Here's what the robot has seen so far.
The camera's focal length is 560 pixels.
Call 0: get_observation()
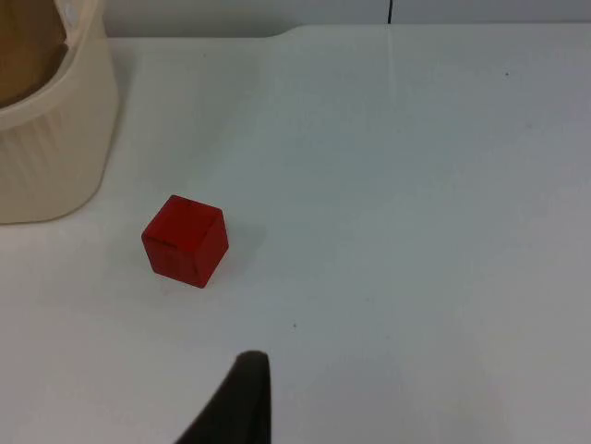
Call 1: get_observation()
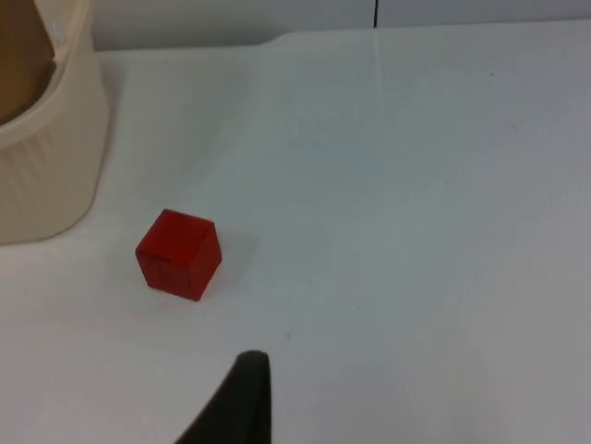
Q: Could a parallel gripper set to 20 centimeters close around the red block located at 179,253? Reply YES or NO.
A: YES
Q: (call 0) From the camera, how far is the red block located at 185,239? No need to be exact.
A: Measured from the camera, the red block located at 185,239 is 42 centimeters away.
